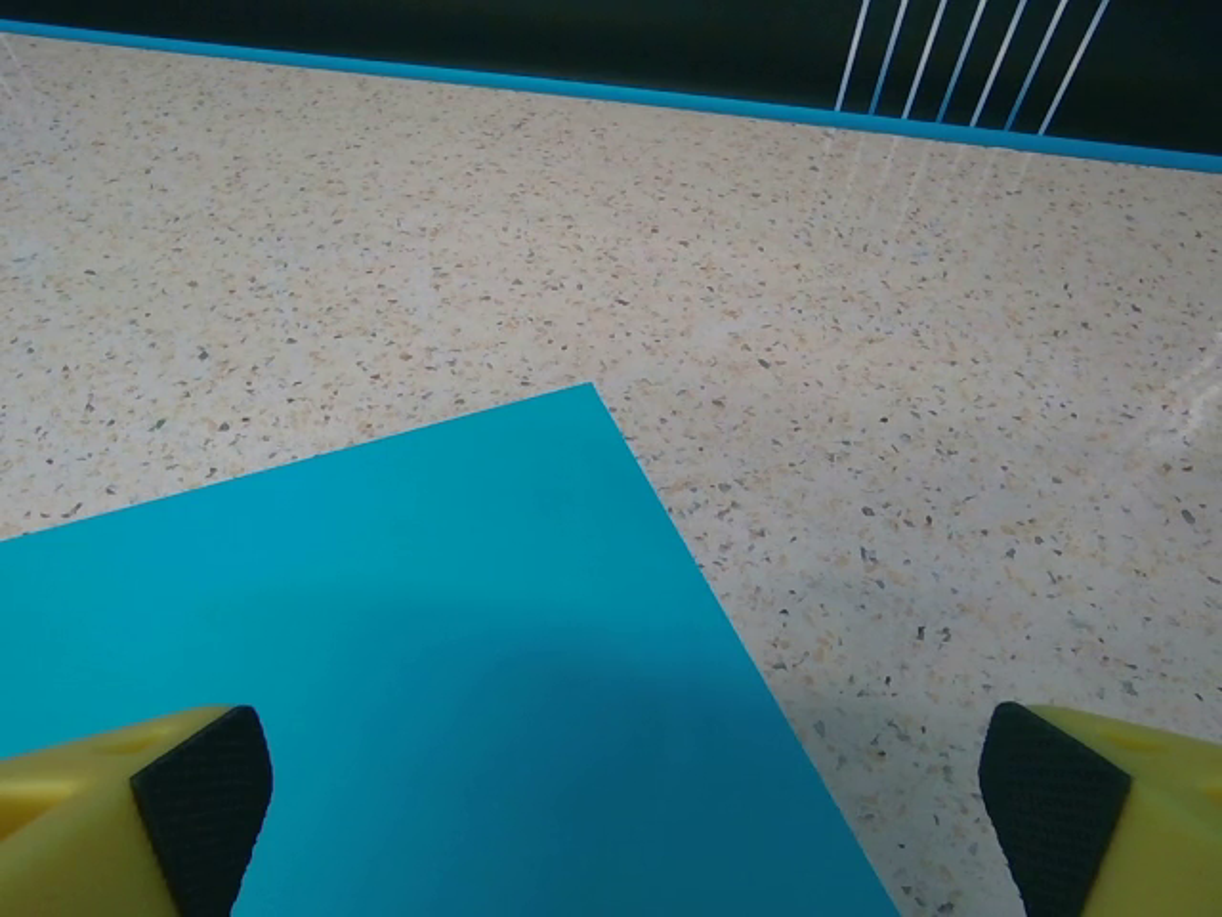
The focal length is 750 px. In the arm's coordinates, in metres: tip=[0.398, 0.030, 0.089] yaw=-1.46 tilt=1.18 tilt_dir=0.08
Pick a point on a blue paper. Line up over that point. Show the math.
Blue paper: at (510, 698)
Spot straight below the gripper: (602, 891)
Gap right in the picture ~ -0.023 m
Gap up in the picture ~ 0.041 m
Picture right, in the arm's axes = (cos(yaw), sin(yaw)) = (cos(-1.46), sin(-1.46)) = (0.111, -0.994)
Picture up, in the arm's axes = (-sin(yaw), cos(yaw)) = (0.994, 0.111)
Move = gap right * picture right + gap up * picture up = -0.023 * (0.111, -0.994) + 0.041 * (0.994, 0.111) = (0.038, 0.027) m
New position = tip + move = (0.398, 0.030) + (0.038, 0.027) = (0.436, 0.057) m
Distance to move = sqrt(0.038**2 + 0.027**2) = 0.047 m
Lined up to begin with (within 0.02 m)? 0.047 >= 0.02, so no
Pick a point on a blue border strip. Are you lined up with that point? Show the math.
Blue border strip: at (350, 65)
Spot straight below the gripper: (602, 891)
Gap right in the picture ~ -0.140 m
Gap up in the picture ~ 0.394 m
Picture right, in the arm's axes = (cos(yaw), sin(yaw)) = (cos(-1.46), sin(-1.46)) = (0.111, -0.994)
Picture up, in the arm's axes = (-sin(yaw), cos(yaw)) = (0.994, 0.111)
Move = gap right * picture right + gap up * picture up = -0.140 * (0.111, -0.994) + 0.394 * (0.994, 0.111) = (0.376, 0.183) m
New position = tip + move = (0.398, 0.030) + (0.376, 0.183) = (0.774, 0.213) m
Distance to move = sqrt(0.376**2 + 0.183**2) = 0.418 m
Lined up (within 0.02 m)? 0.418 >= 0.02, so no
